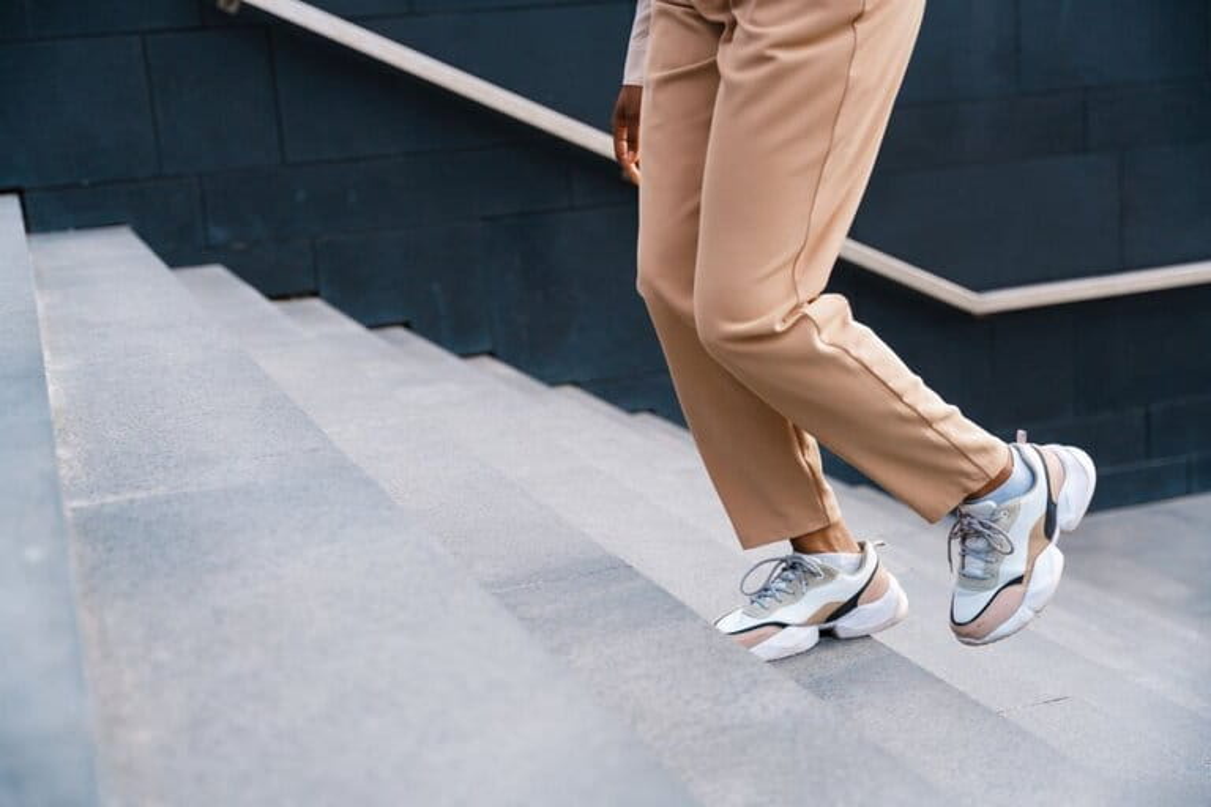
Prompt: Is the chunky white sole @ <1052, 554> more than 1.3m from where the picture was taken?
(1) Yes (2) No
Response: 1

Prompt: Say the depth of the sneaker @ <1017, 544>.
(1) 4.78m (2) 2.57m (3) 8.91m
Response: 2

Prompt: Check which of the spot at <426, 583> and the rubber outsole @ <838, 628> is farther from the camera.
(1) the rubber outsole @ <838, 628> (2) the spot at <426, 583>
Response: 1

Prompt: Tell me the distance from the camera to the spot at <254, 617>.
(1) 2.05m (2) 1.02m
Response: 1

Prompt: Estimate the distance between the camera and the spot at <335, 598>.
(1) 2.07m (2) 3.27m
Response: 1

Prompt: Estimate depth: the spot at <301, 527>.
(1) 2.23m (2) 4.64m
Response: 1

